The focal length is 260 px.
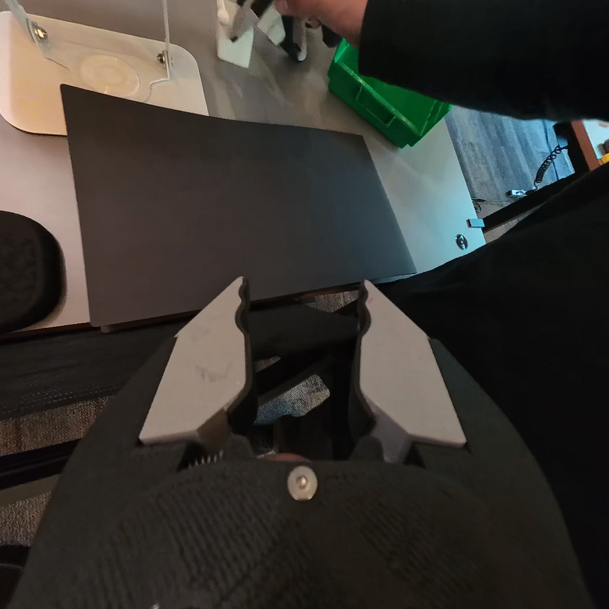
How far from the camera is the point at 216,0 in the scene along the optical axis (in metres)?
0.433

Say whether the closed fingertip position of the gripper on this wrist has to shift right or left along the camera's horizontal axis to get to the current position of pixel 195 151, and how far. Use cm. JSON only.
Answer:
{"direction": "left", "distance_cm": 14.8}

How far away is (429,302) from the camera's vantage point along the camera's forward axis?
26.4 cm

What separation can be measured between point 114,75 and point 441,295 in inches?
19.10

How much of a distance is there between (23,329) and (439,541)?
1.210 feet

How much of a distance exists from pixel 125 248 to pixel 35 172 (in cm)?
13.4

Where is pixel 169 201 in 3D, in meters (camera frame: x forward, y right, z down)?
(0.316, -0.167, -0.128)

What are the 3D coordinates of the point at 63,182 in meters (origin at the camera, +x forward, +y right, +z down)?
(0.296, -0.279, -0.141)

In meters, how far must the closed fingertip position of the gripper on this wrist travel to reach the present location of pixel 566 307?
0.174

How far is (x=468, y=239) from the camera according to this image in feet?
1.772

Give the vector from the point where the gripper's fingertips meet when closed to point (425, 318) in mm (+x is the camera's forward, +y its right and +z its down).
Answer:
(105, 122, 29)

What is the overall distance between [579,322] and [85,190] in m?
0.456

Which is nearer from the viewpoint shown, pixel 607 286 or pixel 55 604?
pixel 55 604

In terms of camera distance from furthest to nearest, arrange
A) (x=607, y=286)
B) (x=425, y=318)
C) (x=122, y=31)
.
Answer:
(x=122, y=31)
(x=425, y=318)
(x=607, y=286)

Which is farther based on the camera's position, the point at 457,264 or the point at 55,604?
the point at 457,264

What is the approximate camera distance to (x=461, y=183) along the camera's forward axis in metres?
0.576

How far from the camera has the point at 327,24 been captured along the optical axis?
31.8 centimetres

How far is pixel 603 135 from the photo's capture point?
3.795ft

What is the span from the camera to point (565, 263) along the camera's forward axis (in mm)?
181

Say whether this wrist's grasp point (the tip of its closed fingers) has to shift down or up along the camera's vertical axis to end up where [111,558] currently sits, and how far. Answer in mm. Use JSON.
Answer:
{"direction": "down", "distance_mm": 56}

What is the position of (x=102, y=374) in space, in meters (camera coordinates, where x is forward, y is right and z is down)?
(0.211, -0.167, 0.058)

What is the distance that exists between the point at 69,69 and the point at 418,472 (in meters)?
0.526

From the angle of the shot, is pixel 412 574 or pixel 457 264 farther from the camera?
pixel 457 264

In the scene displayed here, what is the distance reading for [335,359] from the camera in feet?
0.550

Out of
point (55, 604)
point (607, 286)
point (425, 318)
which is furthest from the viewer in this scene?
point (425, 318)

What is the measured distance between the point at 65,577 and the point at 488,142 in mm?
2969

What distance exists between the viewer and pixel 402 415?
0.066m
